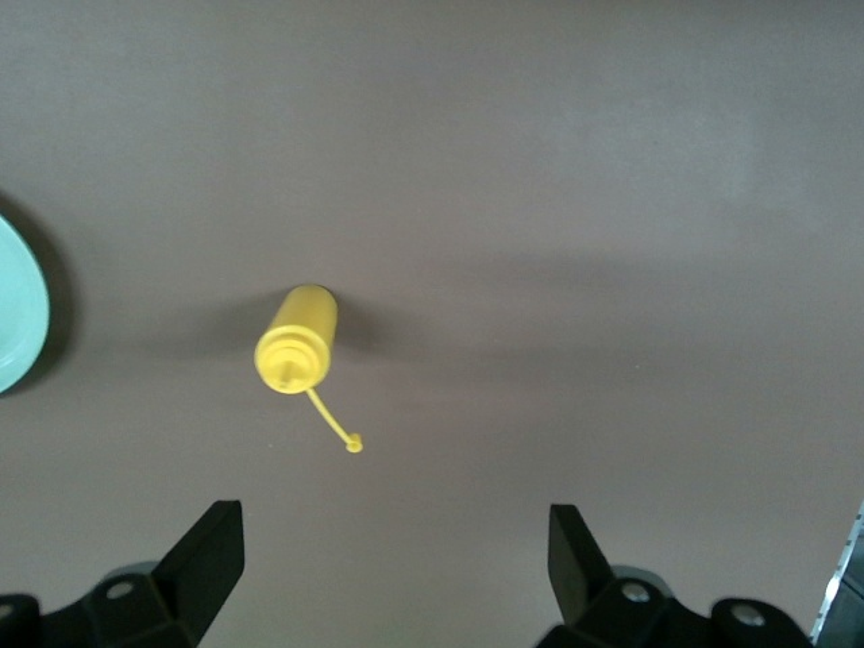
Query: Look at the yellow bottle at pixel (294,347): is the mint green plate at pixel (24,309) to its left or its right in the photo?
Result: left
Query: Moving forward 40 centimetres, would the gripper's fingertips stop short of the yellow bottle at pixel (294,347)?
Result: No
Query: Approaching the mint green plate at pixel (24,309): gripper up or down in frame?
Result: up
